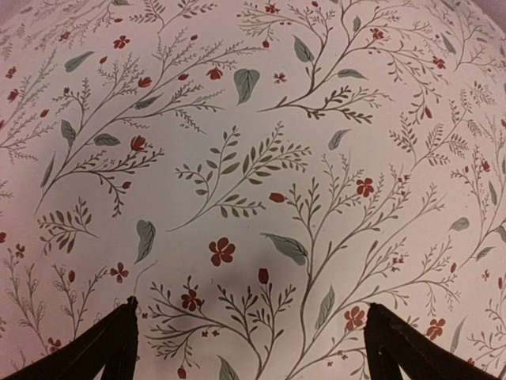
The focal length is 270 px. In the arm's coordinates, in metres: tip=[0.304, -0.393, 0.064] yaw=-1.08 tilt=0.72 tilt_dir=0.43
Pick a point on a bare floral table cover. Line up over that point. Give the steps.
Bare floral table cover: at (290, 164)
Where the gripper would land: (246, 300)
Gap right in the picture ≈ 0.029 m
Gap up in the picture ≈ 0.086 m
Picture right, in the arm's axes = (cos(yaw), sin(yaw)) = (cos(-1.08), sin(-1.08)) = (0.471, -0.882)
Picture up, in the arm's axes = (-sin(yaw), cos(yaw)) = (0.882, 0.471)
Move = gap right * picture right + gap up * picture up = 0.029 * (0.471, -0.882) + 0.086 * (0.882, 0.471) = (0.090, 0.015) m
New position = tip + move = (0.304, -0.393) + (0.090, 0.015) = (0.394, -0.378) m
Length of the move = sqrt(0.090^2 + 0.015^2) = 0.091 m
Lined up already (within 0.02 m)? 0.091 >= 0.02, so no
